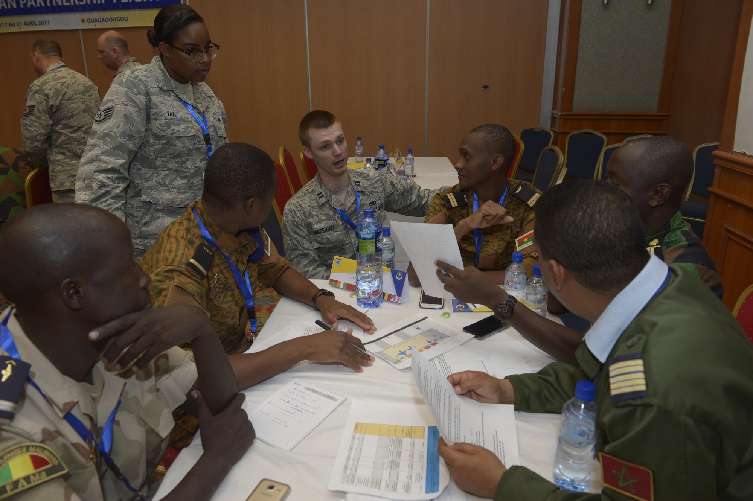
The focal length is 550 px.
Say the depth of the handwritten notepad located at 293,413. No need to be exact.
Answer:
Roughly 100 centimetres
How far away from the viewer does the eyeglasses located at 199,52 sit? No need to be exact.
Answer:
Roughly 174 centimetres
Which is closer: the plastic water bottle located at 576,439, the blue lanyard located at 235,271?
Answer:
The plastic water bottle
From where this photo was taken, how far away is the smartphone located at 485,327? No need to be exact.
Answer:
Roughly 126 centimetres
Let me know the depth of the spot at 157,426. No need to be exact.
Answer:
Roughly 98 centimetres
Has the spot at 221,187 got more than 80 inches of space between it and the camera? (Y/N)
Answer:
N
